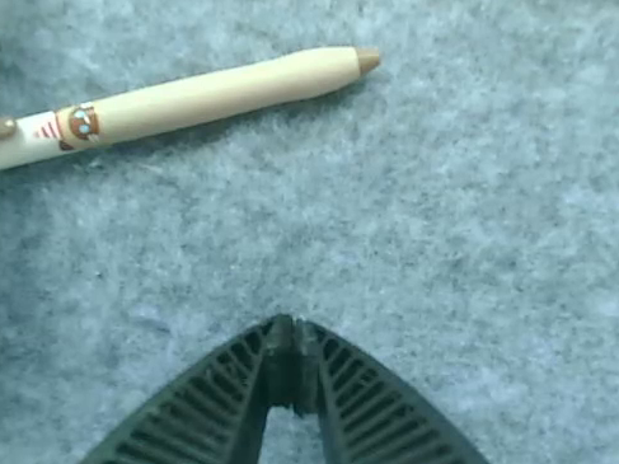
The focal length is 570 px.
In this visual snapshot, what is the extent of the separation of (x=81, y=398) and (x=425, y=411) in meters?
0.086

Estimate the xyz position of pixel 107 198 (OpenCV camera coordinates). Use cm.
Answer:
(-5.0, -0.8, 14.5)

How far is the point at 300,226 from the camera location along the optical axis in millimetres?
140

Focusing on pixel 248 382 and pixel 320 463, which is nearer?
pixel 248 382

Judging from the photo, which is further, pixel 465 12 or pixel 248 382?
pixel 465 12

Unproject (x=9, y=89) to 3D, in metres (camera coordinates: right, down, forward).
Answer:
(-0.077, -0.037, 0.151)

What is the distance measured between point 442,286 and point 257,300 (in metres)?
0.045

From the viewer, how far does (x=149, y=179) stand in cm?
14.5

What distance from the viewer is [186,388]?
4.04 inches

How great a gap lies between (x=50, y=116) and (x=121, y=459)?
0.283 ft

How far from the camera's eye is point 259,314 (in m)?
0.139

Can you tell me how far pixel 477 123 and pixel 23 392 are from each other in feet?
0.419

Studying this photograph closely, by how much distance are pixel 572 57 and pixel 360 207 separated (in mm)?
65

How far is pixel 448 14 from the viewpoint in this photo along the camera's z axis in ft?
0.473

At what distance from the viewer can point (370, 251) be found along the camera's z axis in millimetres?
138

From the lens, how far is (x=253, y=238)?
0.141m

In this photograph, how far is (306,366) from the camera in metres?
0.114

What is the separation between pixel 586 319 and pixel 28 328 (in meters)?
0.133

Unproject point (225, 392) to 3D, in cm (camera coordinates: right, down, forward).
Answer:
(-1.5, 2.9, 10.6)

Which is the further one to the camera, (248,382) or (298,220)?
(298,220)

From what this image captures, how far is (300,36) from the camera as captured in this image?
146 millimetres
